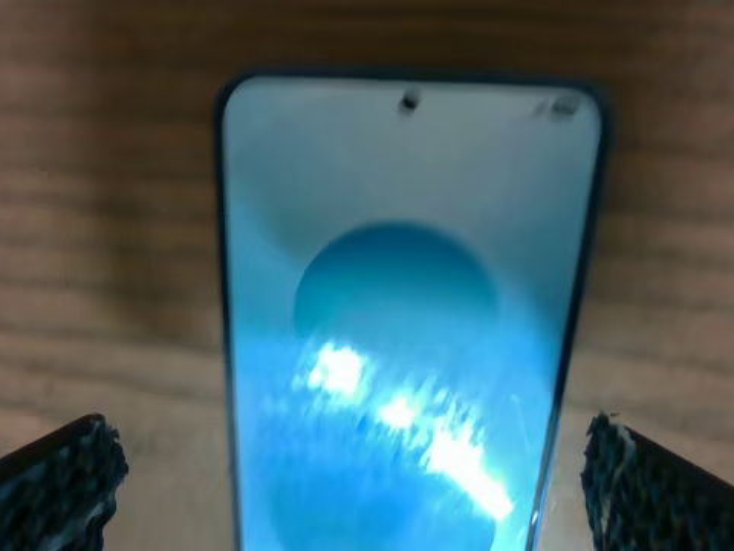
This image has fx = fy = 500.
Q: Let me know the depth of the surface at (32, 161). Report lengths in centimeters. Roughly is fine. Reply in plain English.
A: Looks like 10 centimeters.
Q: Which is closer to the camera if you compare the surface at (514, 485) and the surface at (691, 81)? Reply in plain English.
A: The surface at (691, 81).
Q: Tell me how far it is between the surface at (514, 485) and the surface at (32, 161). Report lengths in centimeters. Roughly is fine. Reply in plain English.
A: Approximately 13 centimeters.
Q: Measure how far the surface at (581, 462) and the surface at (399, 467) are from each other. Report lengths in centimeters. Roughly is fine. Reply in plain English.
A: They're about 5 centimeters apart.
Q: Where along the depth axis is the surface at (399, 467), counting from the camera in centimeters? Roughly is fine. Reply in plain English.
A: That's 11 centimeters.
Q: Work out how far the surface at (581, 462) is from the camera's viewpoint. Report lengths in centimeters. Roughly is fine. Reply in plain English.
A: It's roughly 12 centimeters from the lens.
